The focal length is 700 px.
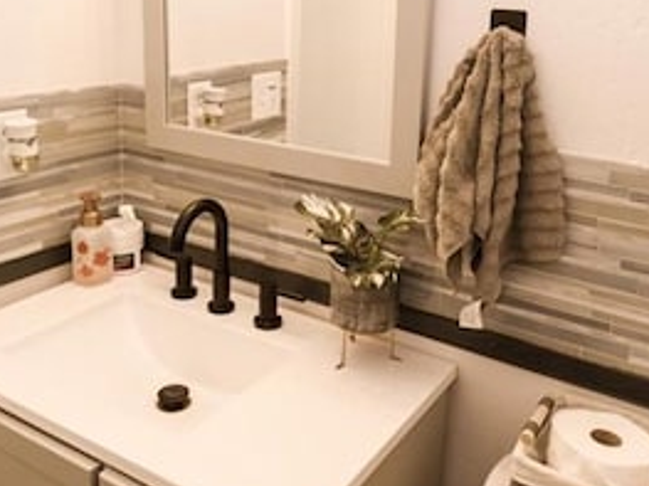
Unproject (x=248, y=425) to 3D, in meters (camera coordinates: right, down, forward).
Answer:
(-0.10, 0.24, 1.01)

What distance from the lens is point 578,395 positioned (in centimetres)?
110

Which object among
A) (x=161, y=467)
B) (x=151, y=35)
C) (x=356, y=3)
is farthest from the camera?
(x=151, y=35)

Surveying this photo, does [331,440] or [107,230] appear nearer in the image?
[331,440]

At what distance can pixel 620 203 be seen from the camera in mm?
984

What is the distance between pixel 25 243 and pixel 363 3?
777mm

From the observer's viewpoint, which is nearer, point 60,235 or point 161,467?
point 161,467

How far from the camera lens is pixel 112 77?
141 cm

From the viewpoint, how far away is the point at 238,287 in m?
1.39

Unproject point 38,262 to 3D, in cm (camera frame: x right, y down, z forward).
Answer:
(-55, 3, 139)

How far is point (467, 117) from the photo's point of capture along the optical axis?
0.98m

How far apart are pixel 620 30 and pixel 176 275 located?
35.0 inches

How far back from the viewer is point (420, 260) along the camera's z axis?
117 cm

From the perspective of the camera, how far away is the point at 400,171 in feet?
3.69

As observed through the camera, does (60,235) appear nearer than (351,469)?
No

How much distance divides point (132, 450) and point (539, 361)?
23.6 inches

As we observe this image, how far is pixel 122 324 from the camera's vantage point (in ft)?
4.48

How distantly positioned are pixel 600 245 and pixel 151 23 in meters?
0.90

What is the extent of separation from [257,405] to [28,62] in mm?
733

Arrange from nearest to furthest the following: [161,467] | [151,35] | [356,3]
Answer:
[161,467], [356,3], [151,35]

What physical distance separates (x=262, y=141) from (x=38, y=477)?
0.62m

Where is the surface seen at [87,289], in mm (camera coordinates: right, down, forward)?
(-460, 81, 1416)

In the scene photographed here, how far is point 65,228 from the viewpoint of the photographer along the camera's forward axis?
1429mm
